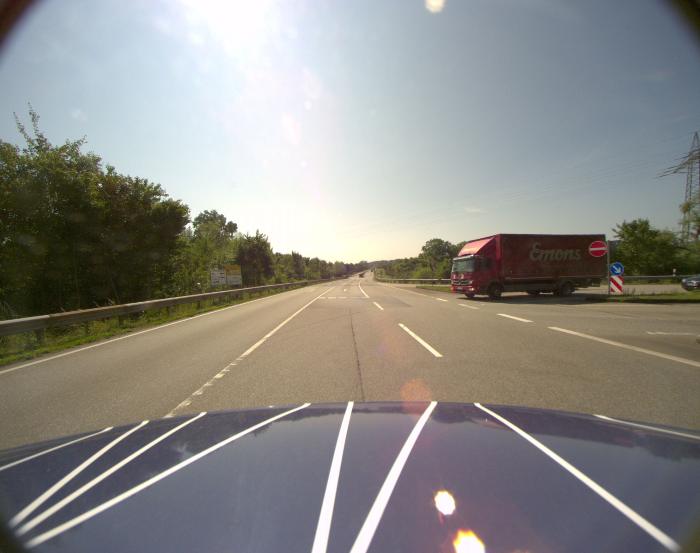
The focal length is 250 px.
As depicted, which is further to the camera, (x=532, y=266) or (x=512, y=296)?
(x=512, y=296)

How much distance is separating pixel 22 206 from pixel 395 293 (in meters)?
19.7

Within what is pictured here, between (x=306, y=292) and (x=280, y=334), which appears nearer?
(x=280, y=334)

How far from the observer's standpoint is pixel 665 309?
9.28 m

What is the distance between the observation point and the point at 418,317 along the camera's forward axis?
9103mm

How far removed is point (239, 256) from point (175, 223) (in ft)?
40.7

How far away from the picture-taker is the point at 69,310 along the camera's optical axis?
12044mm

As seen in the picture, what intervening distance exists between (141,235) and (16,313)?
5.95m

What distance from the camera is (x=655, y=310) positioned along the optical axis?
901 cm

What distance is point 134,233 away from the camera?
14016mm

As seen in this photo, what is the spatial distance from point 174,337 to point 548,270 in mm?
17707

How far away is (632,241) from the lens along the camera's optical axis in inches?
1231

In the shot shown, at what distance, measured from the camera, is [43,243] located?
35.4 ft

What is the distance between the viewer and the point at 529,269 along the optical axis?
13.7 m

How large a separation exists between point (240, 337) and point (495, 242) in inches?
526

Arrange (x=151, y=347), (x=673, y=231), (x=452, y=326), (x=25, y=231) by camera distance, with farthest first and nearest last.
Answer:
(x=673, y=231) > (x=25, y=231) > (x=452, y=326) > (x=151, y=347)

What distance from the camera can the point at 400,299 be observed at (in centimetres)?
1519

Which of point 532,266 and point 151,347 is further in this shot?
point 532,266

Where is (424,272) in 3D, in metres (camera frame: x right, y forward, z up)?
(15.72, 52.84, 1.57)

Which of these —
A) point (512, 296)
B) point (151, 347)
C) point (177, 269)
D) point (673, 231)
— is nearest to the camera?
point (151, 347)

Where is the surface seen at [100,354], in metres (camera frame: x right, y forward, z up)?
(-5.49, 5.37, -1.65)

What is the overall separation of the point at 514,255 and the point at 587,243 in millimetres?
5037

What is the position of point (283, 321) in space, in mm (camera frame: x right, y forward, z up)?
(-2495, 9025, -1538)
